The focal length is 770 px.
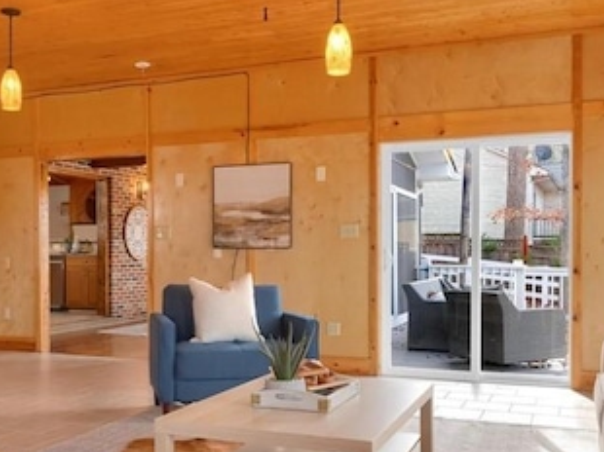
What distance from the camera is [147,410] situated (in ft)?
16.4

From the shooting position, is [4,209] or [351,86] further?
[4,209]

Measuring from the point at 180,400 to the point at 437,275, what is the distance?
127 inches

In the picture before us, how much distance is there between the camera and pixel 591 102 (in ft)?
21.1

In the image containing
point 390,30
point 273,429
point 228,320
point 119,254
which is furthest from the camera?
point 119,254

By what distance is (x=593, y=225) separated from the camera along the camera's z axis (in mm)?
6423

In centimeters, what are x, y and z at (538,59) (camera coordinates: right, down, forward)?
(189, -134, 657)

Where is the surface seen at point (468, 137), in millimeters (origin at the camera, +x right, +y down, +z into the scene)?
(1380, -739, 6724)

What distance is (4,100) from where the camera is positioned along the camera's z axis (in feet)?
15.9

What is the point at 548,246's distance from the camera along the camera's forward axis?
672cm

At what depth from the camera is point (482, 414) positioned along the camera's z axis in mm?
5139

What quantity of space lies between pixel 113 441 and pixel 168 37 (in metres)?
3.48

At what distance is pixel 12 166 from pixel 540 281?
18.2 ft

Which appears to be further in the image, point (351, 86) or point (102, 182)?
point (102, 182)

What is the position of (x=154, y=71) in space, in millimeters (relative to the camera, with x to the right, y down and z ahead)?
(-1442, -1506, 7409)

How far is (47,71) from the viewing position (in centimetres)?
724

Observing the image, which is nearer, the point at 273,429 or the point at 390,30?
the point at 273,429

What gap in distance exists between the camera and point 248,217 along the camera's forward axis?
7.32 m

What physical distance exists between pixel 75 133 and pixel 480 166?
13.6ft

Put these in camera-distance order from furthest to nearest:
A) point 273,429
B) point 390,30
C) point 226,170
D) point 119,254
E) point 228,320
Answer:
point 119,254 > point 226,170 > point 390,30 > point 228,320 > point 273,429

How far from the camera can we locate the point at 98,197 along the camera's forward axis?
41.8ft

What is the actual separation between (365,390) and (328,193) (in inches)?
149

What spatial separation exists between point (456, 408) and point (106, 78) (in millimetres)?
4727
